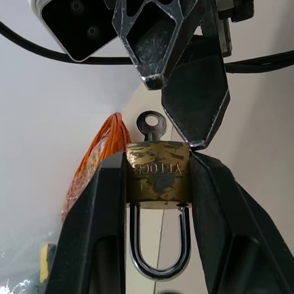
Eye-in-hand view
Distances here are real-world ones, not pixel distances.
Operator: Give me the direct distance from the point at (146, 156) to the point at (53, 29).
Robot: I'd say 11 centimeters.
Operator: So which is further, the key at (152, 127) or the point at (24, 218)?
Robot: The more distant is the point at (24, 218).
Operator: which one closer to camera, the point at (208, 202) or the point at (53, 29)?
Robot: The point at (208, 202) is in front.
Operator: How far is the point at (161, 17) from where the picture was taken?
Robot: 8 centimeters from the camera.
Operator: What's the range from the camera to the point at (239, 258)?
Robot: Roughly 6 centimeters.
